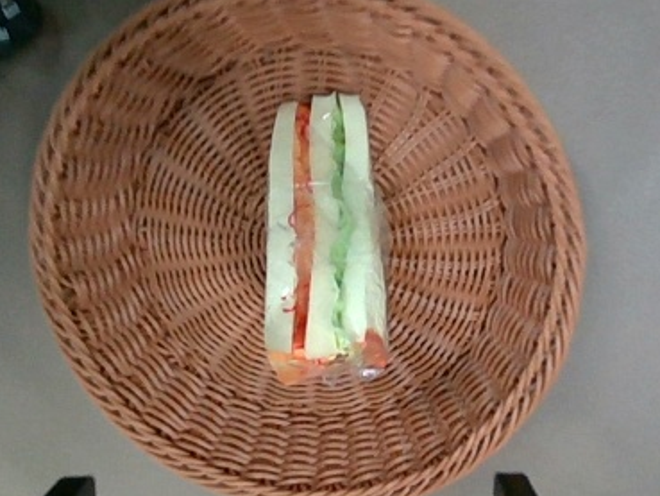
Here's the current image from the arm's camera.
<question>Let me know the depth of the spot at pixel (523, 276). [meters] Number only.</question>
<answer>0.366</answer>
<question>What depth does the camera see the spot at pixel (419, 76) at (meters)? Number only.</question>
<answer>0.361</answer>
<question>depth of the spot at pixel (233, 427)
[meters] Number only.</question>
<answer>0.424</answer>
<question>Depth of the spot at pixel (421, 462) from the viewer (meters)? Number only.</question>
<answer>0.383</answer>
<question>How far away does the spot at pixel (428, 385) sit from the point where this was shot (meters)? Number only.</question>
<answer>0.413</answer>
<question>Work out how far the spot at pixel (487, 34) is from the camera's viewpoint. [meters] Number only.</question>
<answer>0.363</answer>
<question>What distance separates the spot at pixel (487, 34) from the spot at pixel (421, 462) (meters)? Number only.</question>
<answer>0.235</answer>
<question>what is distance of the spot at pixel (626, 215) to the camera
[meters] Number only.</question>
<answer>0.375</answer>
